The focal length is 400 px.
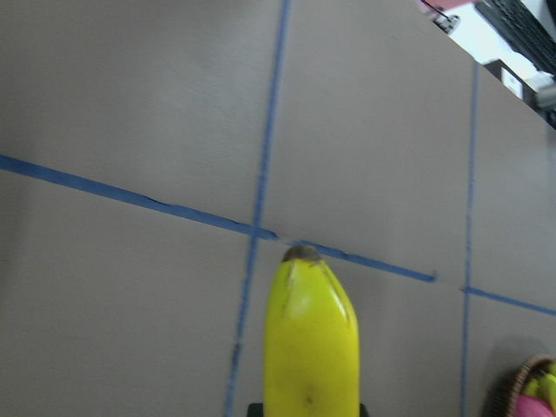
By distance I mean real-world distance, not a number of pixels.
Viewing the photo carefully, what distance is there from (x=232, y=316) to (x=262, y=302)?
36 millimetres

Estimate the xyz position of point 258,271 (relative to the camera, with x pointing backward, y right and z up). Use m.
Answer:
(-0.405, -0.020, -0.061)

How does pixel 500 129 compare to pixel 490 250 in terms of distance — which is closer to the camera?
pixel 490 250

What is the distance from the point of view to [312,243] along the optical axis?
1.475ft

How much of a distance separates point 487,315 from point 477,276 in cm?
6.8

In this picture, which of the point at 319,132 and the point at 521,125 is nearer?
the point at 319,132

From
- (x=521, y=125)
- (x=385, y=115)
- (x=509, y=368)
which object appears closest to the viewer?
(x=385, y=115)

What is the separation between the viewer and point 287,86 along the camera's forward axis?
1.478 feet

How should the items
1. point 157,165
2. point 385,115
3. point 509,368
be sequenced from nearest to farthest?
point 157,165 < point 385,115 < point 509,368

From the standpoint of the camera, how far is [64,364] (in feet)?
0.978

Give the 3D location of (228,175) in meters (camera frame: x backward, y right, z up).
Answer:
(-0.396, -0.049, 0.035)

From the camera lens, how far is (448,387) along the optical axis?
573 millimetres

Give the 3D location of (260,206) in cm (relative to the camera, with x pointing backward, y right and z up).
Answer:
(-41.4, -1.9, 0.5)

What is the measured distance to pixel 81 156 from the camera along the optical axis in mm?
319

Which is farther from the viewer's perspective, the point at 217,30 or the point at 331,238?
the point at 331,238

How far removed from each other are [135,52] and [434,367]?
1.750 ft

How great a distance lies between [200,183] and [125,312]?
0.423ft

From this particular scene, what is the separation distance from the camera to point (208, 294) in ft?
1.217

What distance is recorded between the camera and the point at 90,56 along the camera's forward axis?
1.081ft

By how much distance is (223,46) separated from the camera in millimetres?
406

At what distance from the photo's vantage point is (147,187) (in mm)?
347

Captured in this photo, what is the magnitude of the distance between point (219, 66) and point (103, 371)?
29.2 centimetres

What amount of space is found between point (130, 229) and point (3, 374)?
0.132 metres
